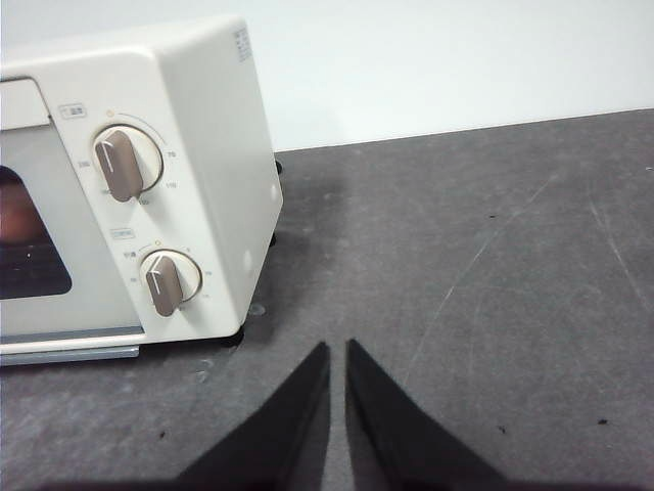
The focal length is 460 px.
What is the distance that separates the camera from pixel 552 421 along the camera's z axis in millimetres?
252

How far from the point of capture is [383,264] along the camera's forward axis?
0.409m

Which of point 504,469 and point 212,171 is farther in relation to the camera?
point 212,171

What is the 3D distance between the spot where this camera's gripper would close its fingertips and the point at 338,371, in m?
0.187

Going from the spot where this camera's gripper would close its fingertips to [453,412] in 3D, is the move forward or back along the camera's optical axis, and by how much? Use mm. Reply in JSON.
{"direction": "forward", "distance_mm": 142}

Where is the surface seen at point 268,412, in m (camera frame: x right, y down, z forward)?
(-0.012, 0.031, 0.084)

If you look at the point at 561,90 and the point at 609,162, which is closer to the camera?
the point at 609,162

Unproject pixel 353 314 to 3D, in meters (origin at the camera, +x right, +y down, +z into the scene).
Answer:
(0.014, 0.054, 0.353)

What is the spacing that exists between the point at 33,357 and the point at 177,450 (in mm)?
137

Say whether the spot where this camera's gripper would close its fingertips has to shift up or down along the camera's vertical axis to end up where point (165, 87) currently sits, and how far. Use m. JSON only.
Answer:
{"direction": "up", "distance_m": 0.106}

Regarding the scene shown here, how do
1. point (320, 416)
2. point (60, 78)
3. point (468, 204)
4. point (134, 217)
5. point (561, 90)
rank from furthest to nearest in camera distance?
1. point (561, 90)
2. point (468, 204)
3. point (134, 217)
4. point (60, 78)
5. point (320, 416)

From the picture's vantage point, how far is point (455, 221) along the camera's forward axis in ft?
1.519

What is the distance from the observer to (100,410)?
29.8 cm

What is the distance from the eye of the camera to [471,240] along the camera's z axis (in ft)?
1.401

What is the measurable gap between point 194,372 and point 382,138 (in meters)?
0.506

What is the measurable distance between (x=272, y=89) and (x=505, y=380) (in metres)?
0.542

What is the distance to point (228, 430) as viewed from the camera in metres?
0.273

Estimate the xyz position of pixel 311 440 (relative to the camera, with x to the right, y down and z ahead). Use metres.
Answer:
(-0.004, 0.037, 0.086)

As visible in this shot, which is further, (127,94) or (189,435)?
(189,435)

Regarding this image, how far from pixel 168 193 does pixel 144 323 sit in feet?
0.328

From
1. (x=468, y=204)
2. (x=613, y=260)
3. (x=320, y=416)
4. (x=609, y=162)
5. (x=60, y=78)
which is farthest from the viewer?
(x=609, y=162)

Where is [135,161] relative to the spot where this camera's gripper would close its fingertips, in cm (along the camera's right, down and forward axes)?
(-10.5, -7.3, 11.8)

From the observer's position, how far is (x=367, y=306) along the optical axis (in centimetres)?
36.0

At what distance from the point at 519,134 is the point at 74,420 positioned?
632 mm

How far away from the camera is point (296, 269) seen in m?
0.420

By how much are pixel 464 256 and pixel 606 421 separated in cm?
18.1

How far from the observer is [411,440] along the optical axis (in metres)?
0.074
